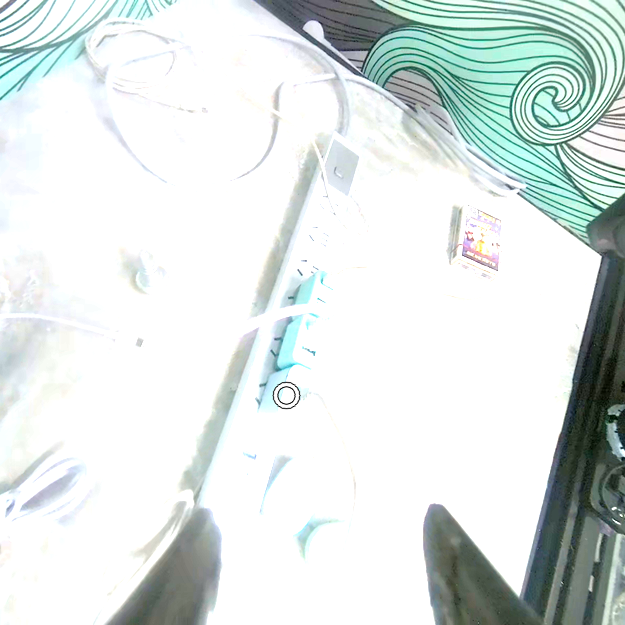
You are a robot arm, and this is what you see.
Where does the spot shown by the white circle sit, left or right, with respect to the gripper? left
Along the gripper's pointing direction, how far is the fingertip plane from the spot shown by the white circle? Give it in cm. 15.0
